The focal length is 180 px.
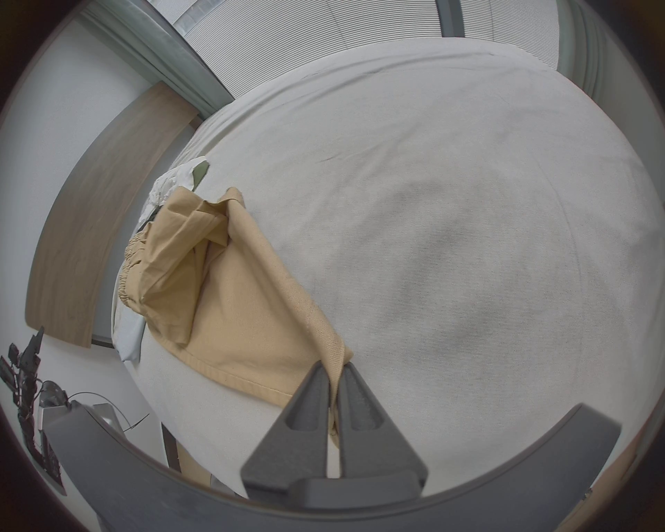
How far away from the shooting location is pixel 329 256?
0.533ft

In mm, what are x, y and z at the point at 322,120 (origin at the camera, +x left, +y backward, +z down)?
(15, -257, -252)

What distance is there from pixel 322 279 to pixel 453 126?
24.5 cm

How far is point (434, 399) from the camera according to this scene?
0.094 metres

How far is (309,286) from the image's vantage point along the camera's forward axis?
16.0cm

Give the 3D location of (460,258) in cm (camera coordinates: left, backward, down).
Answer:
(-9.7, -11.7, -0.7)

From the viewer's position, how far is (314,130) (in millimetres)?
253

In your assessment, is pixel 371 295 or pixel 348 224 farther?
pixel 348 224

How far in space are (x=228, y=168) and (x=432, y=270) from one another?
426mm

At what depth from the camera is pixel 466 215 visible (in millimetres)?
124

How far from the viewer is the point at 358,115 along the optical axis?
0.228 meters

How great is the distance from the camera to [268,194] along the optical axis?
0.765 ft

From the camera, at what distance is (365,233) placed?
156 mm

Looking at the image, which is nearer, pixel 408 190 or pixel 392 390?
pixel 392 390

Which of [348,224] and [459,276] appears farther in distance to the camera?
[348,224]

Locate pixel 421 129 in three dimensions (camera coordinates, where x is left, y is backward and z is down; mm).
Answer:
(-112, -175, -171)

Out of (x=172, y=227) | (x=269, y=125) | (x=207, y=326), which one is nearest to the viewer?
(x=172, y=227)

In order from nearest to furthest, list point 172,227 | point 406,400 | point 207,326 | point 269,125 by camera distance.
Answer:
point 406,400, point 172,227, point 207,326, point 269,125

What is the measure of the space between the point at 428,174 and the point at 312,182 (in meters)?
0.131

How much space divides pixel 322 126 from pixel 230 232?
22.6cm

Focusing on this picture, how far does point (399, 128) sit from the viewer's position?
18.8cm

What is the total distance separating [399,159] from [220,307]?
0.809 ft

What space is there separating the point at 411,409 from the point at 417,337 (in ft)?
0.172
